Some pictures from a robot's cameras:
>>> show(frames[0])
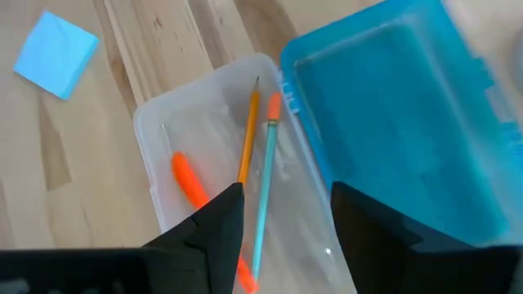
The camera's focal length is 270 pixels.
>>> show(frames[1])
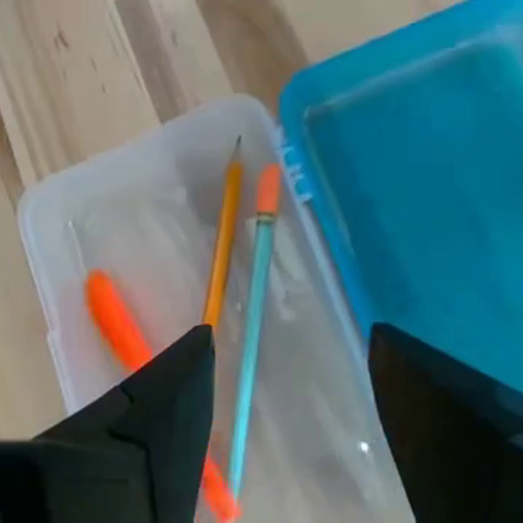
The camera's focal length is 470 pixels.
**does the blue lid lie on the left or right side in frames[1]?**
right

